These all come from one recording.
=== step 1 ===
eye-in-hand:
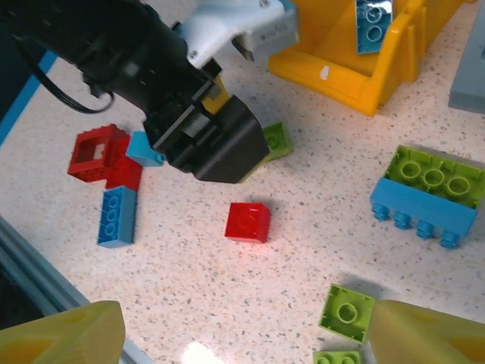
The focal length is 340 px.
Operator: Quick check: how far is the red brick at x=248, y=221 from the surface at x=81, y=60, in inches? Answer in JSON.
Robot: {"answer_in": 6.7}
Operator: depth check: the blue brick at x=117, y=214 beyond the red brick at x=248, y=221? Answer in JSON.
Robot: {"answer": true}
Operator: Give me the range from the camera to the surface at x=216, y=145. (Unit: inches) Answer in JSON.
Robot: {"answer_in": 9.2}
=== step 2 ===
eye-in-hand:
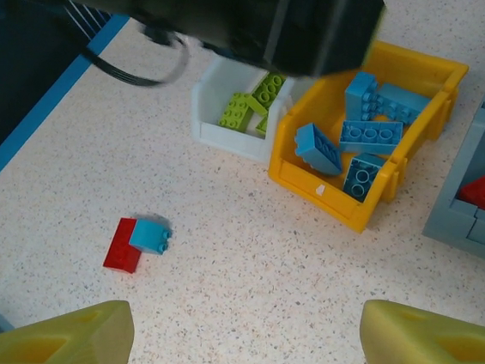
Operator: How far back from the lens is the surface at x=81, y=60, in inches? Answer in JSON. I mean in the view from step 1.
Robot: {"answer_in": 7.5}
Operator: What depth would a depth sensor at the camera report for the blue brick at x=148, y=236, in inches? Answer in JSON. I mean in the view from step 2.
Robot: {"answer_in": 15.4}
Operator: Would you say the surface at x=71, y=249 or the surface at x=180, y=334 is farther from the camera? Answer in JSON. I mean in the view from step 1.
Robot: {"answer": "surface at x=71, y=249"}
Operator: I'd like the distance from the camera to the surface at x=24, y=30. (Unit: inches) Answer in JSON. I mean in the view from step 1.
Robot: {"answer_in": 6.7}
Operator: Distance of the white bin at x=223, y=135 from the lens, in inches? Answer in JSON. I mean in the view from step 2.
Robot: {"answer_in": 16.2}
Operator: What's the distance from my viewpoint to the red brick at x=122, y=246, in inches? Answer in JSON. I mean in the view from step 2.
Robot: {"answer_in": 15.6}
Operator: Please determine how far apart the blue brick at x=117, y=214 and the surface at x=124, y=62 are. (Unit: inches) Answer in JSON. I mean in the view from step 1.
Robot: {"answer_in": 8.2}
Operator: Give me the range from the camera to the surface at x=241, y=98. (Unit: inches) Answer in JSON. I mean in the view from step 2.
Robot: {"answer_in": 18.1}
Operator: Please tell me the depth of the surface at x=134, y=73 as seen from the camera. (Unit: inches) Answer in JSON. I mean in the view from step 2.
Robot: {"answer_in": 23.7}
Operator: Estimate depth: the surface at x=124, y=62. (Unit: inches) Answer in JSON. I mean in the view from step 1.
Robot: {"answer_in": 7.7}
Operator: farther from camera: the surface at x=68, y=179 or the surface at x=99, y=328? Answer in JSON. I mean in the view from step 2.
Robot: {"answer": "surface at x=68, y=179"}
